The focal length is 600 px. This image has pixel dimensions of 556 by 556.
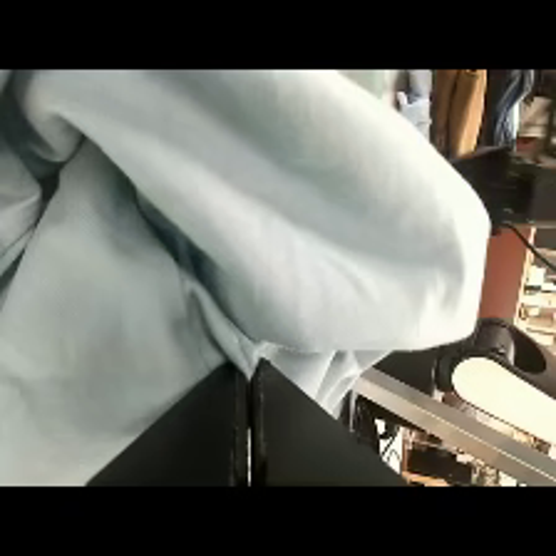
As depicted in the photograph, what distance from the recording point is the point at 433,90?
1.981 ft

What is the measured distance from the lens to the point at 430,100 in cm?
60.5
